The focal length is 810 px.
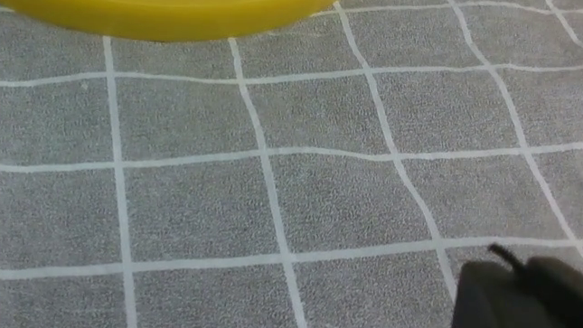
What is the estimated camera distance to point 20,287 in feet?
0.721

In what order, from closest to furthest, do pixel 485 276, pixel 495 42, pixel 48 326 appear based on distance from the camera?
pixel 485 276 → pixel 48 326 → pixel 495 42

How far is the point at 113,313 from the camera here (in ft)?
0.726

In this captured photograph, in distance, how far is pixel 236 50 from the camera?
30.5 cm

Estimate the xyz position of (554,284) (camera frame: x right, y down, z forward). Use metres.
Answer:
(0.033, 0.015, 0.111)

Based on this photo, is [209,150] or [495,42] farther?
[495,42]

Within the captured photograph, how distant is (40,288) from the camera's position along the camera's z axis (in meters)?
0.221

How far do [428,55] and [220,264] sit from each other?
134 mm

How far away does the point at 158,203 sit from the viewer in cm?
24.9

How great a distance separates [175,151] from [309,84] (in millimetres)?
62

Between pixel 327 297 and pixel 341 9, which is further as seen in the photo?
pixel 341 9

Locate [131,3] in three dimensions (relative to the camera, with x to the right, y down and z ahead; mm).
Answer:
(-57, -58, 286)

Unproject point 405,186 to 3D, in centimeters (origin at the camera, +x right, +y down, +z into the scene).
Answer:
(3.7, 0.7, 27.6)

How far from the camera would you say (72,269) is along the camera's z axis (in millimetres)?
227

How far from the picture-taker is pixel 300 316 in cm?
23.4

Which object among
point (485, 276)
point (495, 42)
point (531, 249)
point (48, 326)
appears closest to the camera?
point (485, 276)

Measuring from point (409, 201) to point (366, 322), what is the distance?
5.0 cm

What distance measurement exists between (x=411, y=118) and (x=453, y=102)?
0.020 meters

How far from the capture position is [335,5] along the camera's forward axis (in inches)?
13.21

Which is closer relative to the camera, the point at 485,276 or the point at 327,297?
the point at 485,276

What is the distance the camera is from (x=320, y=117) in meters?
0.289

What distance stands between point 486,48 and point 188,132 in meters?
0.134

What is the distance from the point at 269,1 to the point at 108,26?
0.062m
